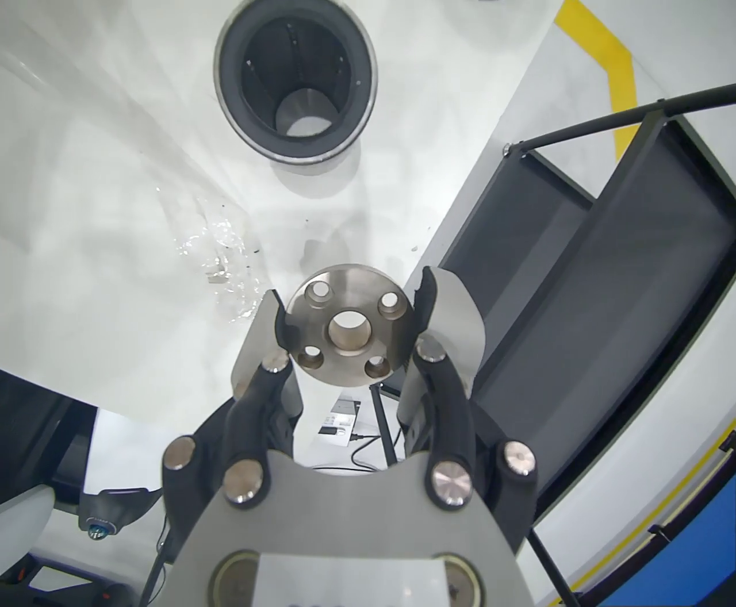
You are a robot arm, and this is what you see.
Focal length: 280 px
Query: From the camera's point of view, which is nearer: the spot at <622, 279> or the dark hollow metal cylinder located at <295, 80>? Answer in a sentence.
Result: The nearer to the camera, of the spot at <622, 279> and the dark hollow metal cylinder located at <295, 80>, is the dark hollow metal cylinder located at <295, 80>.
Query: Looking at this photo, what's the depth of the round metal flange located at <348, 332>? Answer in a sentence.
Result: The round metal flange located at <348, 332> has a depth from the camera of 119 mm.
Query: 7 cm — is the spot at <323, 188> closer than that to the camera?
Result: No
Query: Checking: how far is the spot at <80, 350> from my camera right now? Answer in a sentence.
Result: The range from the camera to the spot at <80, 350> is 181 mm.
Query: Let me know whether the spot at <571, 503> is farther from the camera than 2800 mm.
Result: No
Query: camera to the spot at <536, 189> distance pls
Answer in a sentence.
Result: The distance from the camera to the spot at <536, 189> is 751 mm.
